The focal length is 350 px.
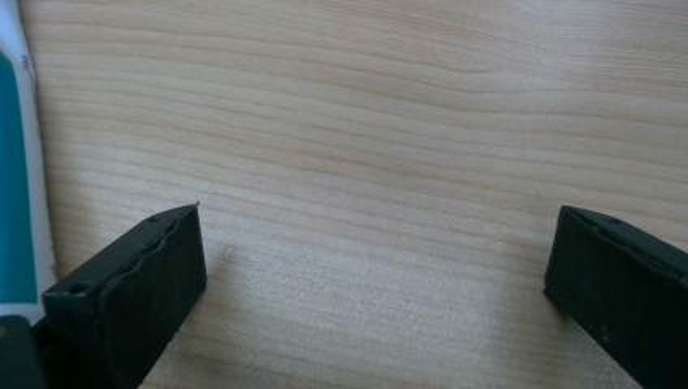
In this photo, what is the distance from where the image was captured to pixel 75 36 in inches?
5.51

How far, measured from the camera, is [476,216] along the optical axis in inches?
4.18

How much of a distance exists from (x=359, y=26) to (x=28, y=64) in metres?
0.125

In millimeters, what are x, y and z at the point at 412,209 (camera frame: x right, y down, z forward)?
(21, 4, 107)

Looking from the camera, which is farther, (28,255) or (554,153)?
(554,153)

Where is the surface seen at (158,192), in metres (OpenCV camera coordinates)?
(-0.057, -0.001, 0.109)

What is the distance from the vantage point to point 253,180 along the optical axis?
11.1 cm

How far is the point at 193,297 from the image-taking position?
0.084m

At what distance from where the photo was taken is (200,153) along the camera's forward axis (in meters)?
0.115

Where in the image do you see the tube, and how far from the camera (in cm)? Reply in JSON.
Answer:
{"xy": [17, 187], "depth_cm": 9.0}

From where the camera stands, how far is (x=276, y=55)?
13.5cm

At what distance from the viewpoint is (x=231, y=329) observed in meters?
0.092

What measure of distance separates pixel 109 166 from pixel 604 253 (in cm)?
13.6

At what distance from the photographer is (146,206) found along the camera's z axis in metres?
0.106

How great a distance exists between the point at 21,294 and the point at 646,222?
166mm

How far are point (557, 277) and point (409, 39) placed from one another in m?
0.102

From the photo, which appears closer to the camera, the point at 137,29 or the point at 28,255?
the point at 28,255

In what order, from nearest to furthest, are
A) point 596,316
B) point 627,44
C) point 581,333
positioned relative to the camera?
1. point 596,316
2. point 581,333
3. point 627,44
